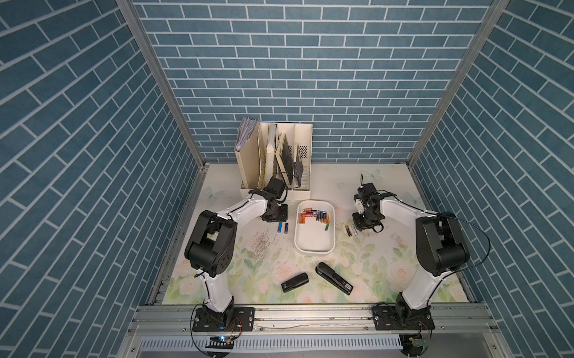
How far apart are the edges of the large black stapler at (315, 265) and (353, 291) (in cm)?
15.7
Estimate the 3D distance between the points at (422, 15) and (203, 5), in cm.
73.2
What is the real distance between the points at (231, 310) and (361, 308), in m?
0.453
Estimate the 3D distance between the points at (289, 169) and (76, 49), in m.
0.778
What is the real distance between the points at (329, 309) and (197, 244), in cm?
54.6
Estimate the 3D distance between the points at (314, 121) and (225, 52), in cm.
46.6
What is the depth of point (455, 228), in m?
0.514
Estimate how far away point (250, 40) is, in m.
0.800
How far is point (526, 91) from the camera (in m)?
0.637
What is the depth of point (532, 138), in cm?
62.3
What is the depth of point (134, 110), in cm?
76.5
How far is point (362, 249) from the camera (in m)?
0.919
